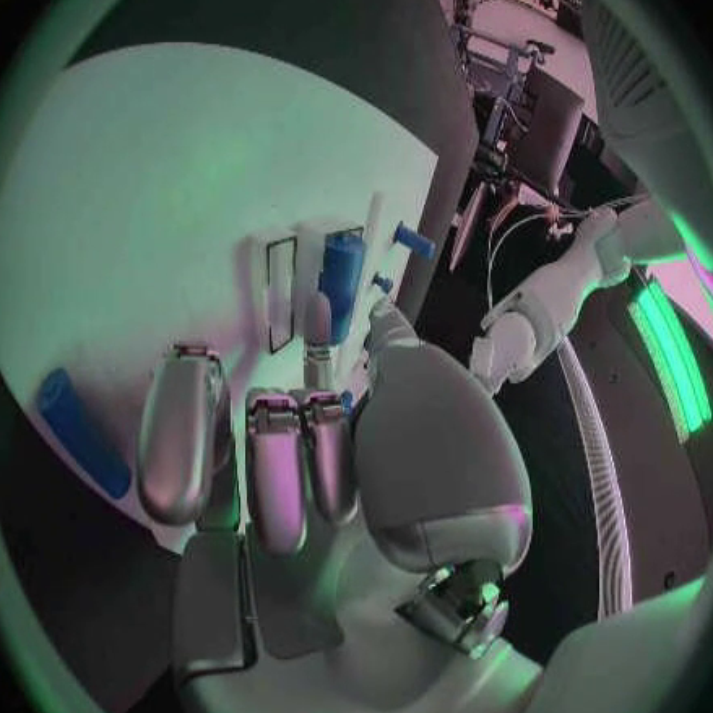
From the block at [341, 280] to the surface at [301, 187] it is 4.8 cm.
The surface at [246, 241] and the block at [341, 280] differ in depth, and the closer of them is the surface at [246, 241].
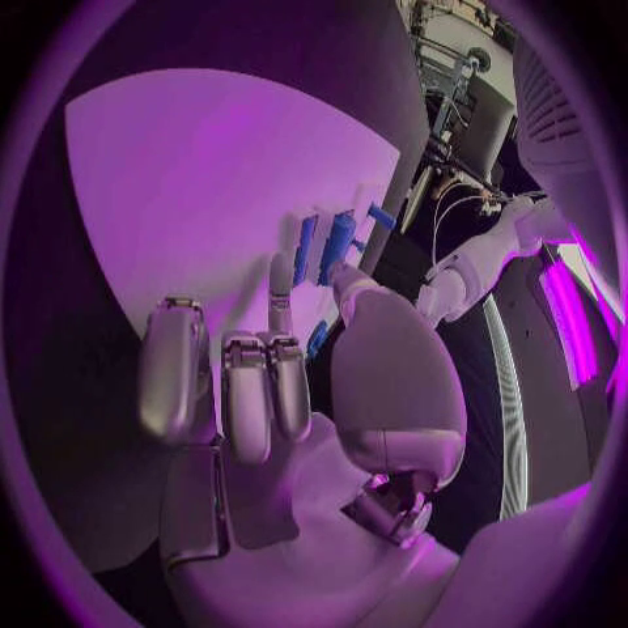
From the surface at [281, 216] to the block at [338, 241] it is 5.7 cm.
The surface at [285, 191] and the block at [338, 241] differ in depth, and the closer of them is the surface at [285, 191].
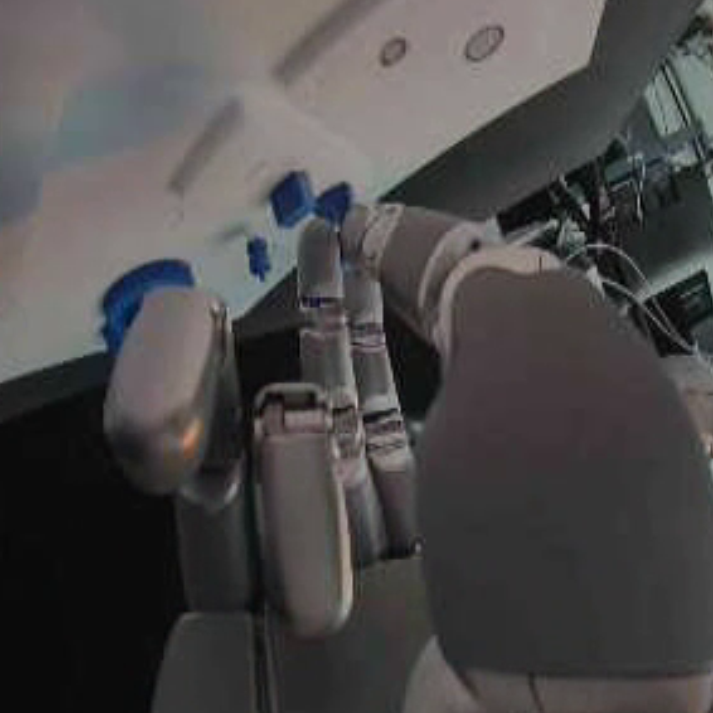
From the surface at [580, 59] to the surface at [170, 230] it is 28.8 cm.
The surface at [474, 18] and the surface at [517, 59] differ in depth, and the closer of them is the surface at [474, 18].
